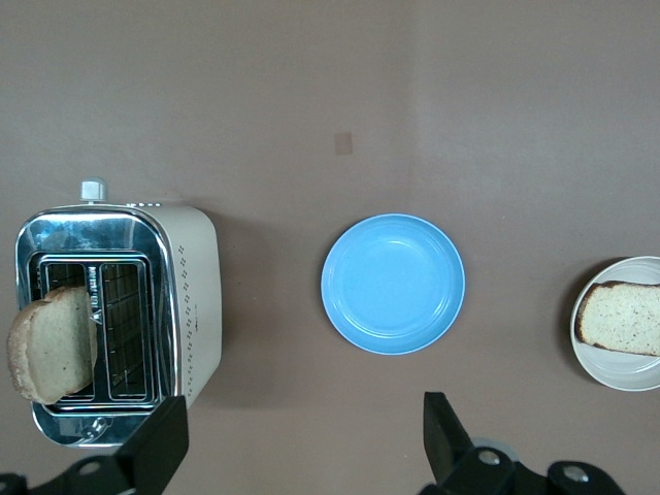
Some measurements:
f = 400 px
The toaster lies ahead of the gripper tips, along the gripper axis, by 0.22 metres.
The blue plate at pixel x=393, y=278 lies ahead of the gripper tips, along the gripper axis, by 0.40 metres.
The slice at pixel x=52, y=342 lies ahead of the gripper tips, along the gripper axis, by 0.20 metres.
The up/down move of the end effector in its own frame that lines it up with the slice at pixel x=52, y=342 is 0.04 metres down.
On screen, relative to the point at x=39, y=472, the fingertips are higher.
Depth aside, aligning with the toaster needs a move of 0.17 metres to the left and 0.03 metres up.
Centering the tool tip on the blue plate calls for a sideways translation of 0.09 metres to the right.
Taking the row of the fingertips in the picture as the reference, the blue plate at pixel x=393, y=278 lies above it.
